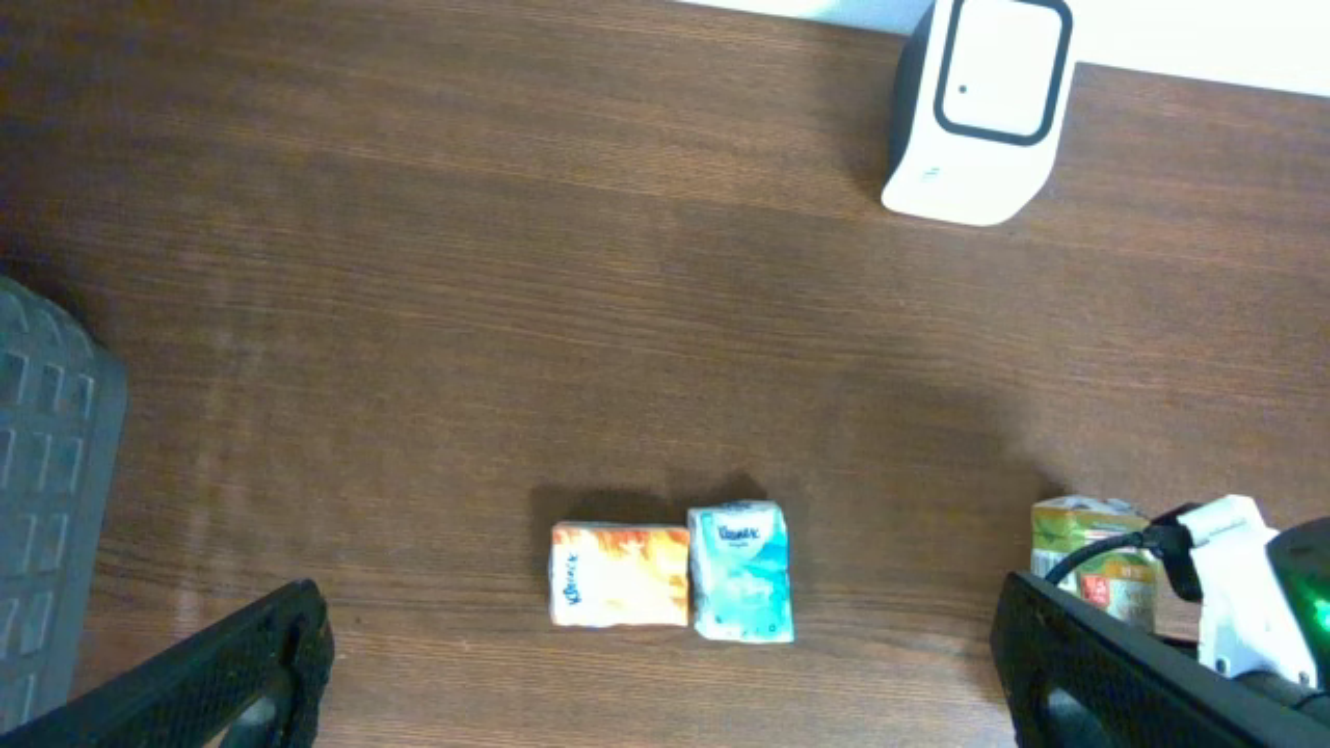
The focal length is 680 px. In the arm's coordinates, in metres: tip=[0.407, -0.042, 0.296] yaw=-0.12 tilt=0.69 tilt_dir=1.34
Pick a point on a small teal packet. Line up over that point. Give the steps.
Small teal packet: pixel (736, 530)
Where the gripper would land: (618, 553)
Error right in the image ≈ 0.064 m
Error up in the image ≈ 0.013 m
Image right, in the arm's axes = (cos(yaw), sin(yaw)) = (cos(-0.12), sin(-0.12)) = (0.993, -0.120)
Image up, in the arm's axes = (-sin(yaw), cos(yaw)) = (0.120, 0.993)
Move = error right · image right + error up · image up = 0.064 · (0.993, -0.120) + 0.013 · (0.120, 0.993) = (0.065, 0.005) m
Goal = tip + move = (0.407, -0.042) + (0.065, 0.005) = (0.472, -0.037) m
Distance to move = √(0.065² + 0.005²) = 0.065 m
Already lined up (within 0.02 m)? 0.065 ≥ 0.02, so no
